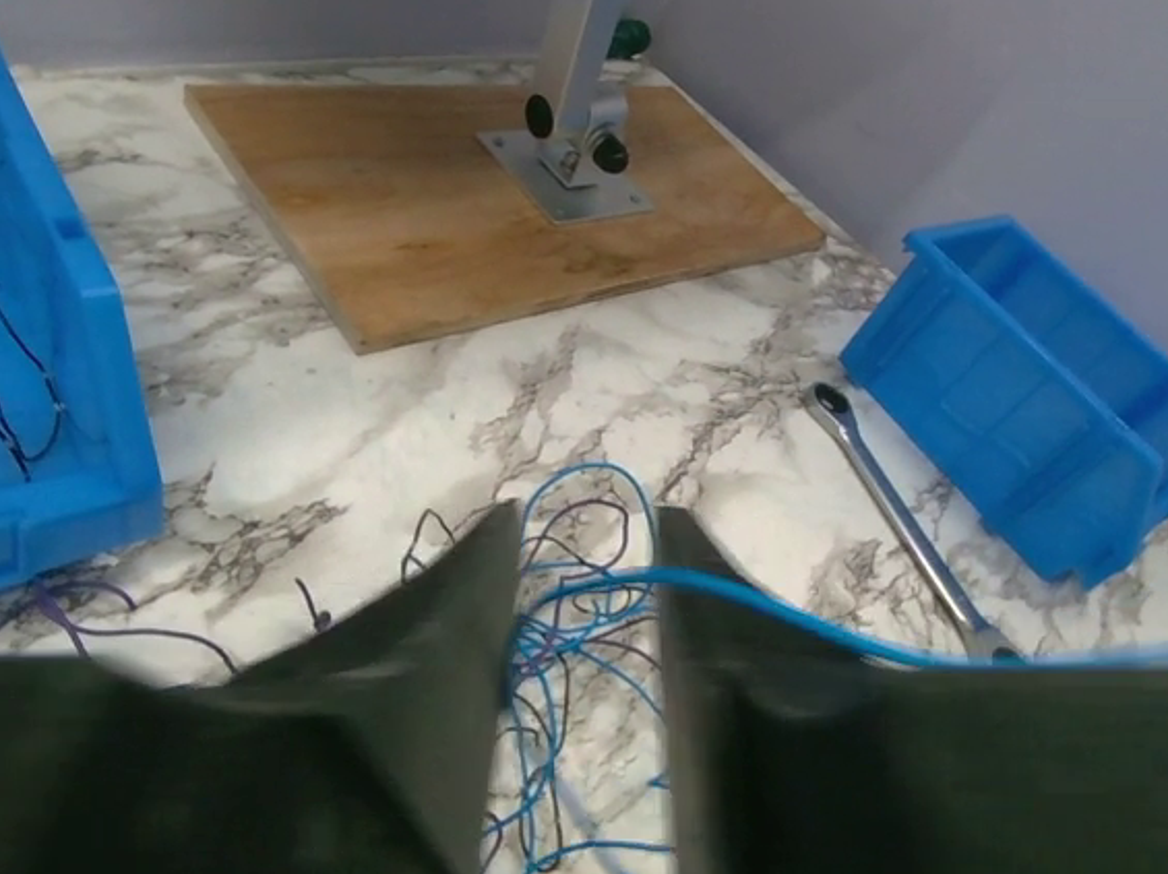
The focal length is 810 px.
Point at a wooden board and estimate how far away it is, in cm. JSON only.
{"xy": [420, 242], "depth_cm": 47.3}
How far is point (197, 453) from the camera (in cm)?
34.5
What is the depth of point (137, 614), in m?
0.295
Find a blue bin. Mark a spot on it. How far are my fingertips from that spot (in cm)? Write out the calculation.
Where the fingertips would meet: pixel (591, 529), depth ≈ 14.9 cm
Blue bin: pixel (1071, 432), depth ≈ 48.2 cm
Forward = object depth - fingertip depth = 48.2 - 14.9 = 33.3 cm
Right of the fingertips ≈ 27.4 cm
Down from the fingertips ≈ -1.5 cm
Distance = √(forward² + right² + down²) = √(33.3² + 27.4² + (-1.5)²) = 43.1 cm
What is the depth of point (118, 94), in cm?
47.3
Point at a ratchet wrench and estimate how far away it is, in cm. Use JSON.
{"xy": [985, 643], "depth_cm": 45.1}
